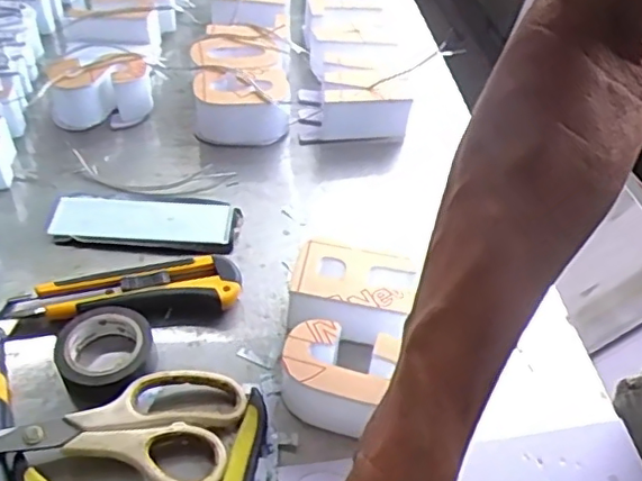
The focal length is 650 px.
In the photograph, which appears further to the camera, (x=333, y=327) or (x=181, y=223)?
(x=181, y=223)

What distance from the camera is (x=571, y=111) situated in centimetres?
28.2

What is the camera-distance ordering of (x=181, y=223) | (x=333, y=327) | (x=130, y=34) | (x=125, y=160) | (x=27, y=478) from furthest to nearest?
(x=130, y=34) > (x=125, y=160) > (x=181, y=223) > (x=333, y=327) > (x=27, y=478)

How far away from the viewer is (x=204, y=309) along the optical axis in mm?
456

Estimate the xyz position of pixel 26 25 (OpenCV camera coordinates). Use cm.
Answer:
(-28.8, -21.0, 63.8)

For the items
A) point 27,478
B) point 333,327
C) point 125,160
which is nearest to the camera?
point 27,478

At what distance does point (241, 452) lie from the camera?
380 millimetres

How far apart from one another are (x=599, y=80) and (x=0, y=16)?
57.6 centimetres

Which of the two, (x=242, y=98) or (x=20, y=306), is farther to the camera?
(x=242, y=98)

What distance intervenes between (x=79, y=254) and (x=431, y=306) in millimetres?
322

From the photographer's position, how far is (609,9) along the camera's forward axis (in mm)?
279

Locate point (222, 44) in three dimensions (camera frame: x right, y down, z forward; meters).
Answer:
(-0.096, -0.190, 0.634)

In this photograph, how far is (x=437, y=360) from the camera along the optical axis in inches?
10.10

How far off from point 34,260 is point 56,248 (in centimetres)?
1.8

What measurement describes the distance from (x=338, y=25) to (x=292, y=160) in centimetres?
18.4

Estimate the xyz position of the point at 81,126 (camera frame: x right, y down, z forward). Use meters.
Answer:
(-0.219, -0.104, 0.597)

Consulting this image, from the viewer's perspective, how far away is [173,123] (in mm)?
635

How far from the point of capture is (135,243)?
1.636 ft

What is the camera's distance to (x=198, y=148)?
1.964 feet

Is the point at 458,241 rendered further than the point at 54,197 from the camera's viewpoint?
No

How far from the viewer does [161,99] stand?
2.118 ft

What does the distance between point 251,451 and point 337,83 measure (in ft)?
1.143

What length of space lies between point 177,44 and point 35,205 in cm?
29.8
